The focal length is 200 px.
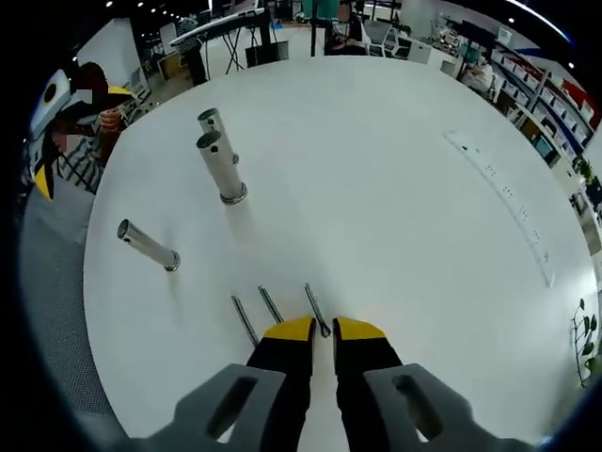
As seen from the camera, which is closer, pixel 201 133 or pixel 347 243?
pixel 347 243

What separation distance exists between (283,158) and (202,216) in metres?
0.098

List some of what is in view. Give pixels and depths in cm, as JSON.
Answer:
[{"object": "table", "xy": [396, 187], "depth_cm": 17.7}, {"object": "lone metal pin", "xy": [148, 246], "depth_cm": 10.3}]

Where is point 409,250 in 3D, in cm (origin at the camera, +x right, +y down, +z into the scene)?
(7.8, 1.6, 14.7)

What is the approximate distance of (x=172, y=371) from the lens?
0.319 feet

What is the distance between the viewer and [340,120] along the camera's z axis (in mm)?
229

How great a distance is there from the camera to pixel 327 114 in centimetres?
23.6

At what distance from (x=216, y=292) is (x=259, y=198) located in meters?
0.087

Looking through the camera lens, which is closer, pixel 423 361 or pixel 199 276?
pixel 423 361

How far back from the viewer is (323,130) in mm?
217

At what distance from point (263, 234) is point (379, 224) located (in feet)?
0.308

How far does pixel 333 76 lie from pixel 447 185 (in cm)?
31.5

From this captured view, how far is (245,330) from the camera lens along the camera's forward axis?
0.119 m

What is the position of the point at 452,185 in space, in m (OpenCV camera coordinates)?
(0.160, -0.051, 0.183)

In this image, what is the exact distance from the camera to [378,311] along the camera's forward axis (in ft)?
0.416

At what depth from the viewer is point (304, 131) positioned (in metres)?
0.215

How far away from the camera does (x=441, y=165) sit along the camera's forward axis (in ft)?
0.648

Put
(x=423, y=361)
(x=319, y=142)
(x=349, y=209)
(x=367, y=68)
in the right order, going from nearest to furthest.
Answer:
(x=423, y=361), (x=349, y=209), (x=319, y=142), (x=367, y=68)
